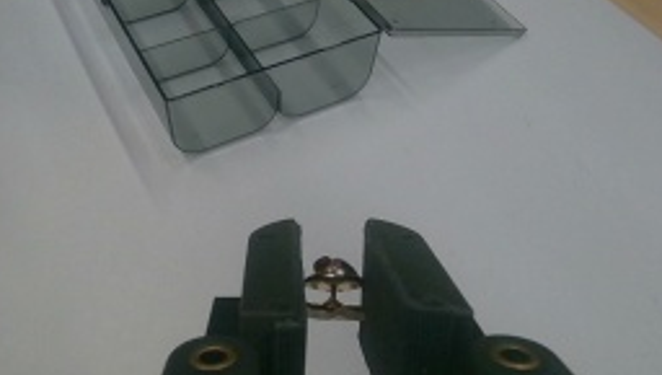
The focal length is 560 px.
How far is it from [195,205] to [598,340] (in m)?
0.201

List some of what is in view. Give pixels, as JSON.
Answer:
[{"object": "clear compartment box", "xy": [236, 24]}]

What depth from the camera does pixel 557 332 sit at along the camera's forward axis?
0.265 metres

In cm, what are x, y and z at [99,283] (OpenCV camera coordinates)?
(-10.7, 4.4, 24.8)

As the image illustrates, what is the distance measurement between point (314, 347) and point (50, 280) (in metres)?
0.125

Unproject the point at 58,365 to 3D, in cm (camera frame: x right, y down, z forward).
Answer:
(-11.5, 7.5, 22.2)

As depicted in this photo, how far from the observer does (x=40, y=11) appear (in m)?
0.358

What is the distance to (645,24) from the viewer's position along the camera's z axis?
0.443 metres

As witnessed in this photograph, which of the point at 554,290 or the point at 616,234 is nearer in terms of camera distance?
the point at 554,290

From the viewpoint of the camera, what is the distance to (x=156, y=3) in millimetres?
357

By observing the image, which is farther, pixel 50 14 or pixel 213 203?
pixel 50 14

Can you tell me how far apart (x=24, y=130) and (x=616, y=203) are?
0.324 meters

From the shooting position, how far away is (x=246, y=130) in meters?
0.308

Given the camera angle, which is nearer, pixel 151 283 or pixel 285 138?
pixel 151 283

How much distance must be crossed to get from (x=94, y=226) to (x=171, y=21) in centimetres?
15.9

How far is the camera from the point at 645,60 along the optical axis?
39.5 cm

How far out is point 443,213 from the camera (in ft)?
0.981

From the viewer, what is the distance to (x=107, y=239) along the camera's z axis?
10.35 inches
